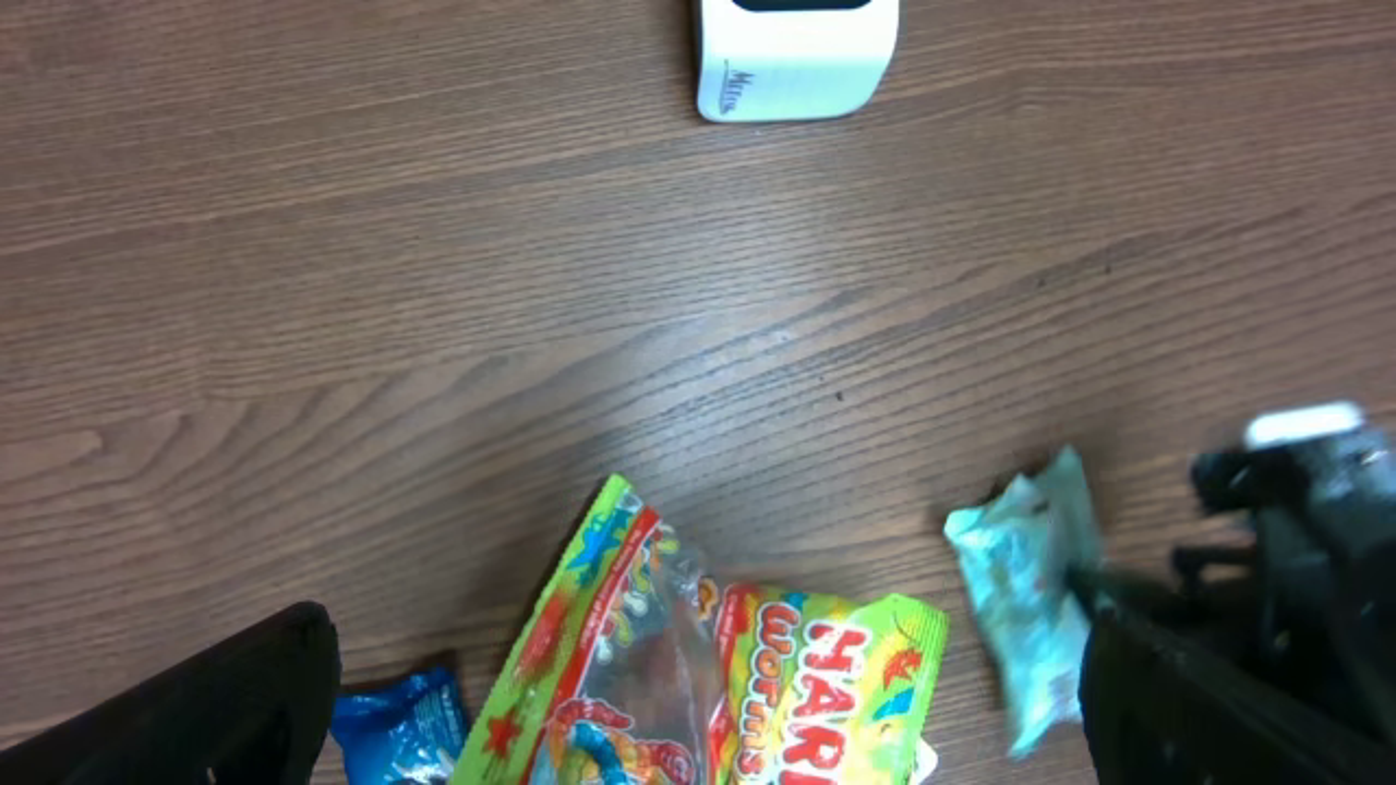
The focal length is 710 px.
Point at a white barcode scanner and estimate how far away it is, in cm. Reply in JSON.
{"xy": [792, 53], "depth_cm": 31.1}
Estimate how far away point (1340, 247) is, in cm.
39.6
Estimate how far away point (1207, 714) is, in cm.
6.5
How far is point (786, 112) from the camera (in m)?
0.355
